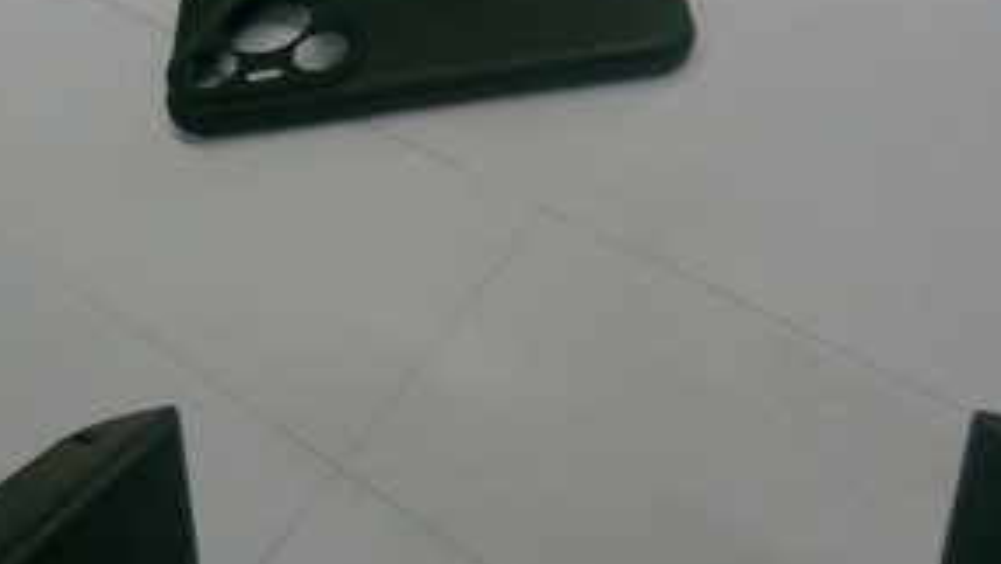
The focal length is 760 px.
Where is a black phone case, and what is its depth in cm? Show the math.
Position in the image: (449, 36)
Endpoints: (176, 56), (687, 56)
Span in the image = 687 − 176 = 511 px
Real span ≈ 15.9 cm
Distance from the camera = focal length × real span / span in the image = 760 × 15.9 / 511 = 23.6 cm
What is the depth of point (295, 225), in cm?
22.2
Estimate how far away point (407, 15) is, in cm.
24.1
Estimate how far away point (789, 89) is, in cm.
22.5
